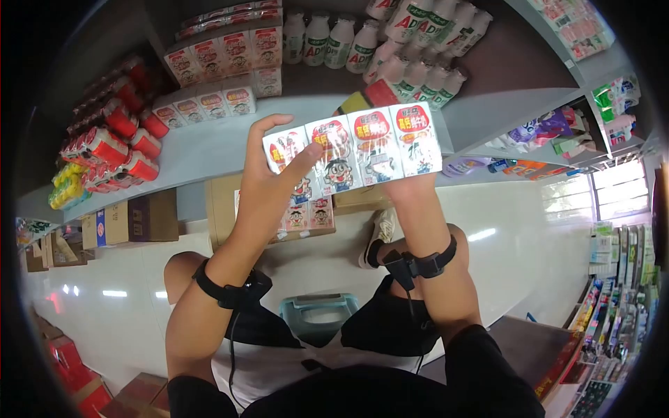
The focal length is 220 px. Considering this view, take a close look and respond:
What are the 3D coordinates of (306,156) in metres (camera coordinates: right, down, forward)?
(-0.038, -0.063, 0.212)

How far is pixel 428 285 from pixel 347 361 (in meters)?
0.240

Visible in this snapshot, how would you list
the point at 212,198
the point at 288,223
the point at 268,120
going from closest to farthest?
the point at 268,120 < the point at 288,223 < the point at 212,198

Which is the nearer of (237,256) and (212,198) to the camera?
(237,256)

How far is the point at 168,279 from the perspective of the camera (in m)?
0.268

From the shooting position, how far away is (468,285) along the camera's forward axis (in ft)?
0.949

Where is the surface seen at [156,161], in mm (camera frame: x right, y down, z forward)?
(-389, -119, 306)

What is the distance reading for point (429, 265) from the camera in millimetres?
291

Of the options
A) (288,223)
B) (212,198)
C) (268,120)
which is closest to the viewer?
(268,120)

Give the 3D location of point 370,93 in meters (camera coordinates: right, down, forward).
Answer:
(0.040, -0.180, 0.270)

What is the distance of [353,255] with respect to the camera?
903 mm

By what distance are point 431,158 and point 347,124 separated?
105mm

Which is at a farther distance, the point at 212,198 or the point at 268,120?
the point at 212,198

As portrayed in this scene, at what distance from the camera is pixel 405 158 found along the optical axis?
0.233 metres

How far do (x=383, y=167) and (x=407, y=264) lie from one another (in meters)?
0.155

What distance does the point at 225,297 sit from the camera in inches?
9.11

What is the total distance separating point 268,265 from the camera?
83.3 centimetres

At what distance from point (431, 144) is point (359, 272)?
0.792 meters

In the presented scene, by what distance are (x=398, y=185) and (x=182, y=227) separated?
3.166ft

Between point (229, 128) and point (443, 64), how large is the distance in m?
0.435

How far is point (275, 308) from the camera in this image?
2.739ft

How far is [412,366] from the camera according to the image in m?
0.380
